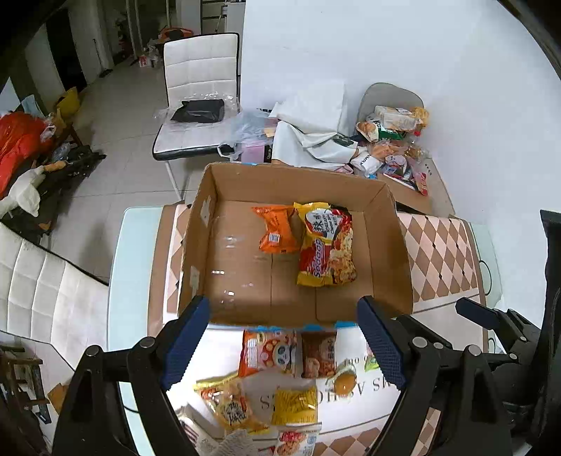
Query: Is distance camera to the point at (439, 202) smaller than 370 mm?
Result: no
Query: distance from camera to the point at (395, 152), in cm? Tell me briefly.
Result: The z-distance from the camera to the point at (395, 152) is 83.5 cm.
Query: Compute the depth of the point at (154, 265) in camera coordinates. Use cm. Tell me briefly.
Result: From the viewpoint of this photo, the point at (154, 265) is 35.7 cm away.
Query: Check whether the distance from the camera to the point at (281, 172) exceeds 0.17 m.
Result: yes
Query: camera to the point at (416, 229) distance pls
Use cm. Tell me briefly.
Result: Seen from the camera, the point at (416, 229) lies at a depth of 47.2 cm.
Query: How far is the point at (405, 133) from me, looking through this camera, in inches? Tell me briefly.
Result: In this image, the depth of the point at (405, 133) is roughly 32.5 in.
